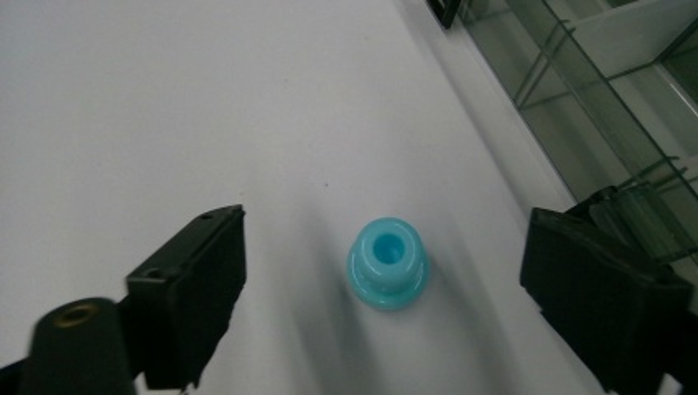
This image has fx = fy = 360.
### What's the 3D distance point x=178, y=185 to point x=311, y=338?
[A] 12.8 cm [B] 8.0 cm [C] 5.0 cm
B

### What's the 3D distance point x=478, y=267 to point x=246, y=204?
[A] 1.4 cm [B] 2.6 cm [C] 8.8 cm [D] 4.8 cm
C

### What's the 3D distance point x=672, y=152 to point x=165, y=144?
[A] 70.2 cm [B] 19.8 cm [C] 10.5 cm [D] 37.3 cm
B

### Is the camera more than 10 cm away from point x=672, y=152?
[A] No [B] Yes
B

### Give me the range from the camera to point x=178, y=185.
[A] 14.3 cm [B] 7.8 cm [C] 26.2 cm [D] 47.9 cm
A

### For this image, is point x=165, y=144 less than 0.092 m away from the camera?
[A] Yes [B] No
B

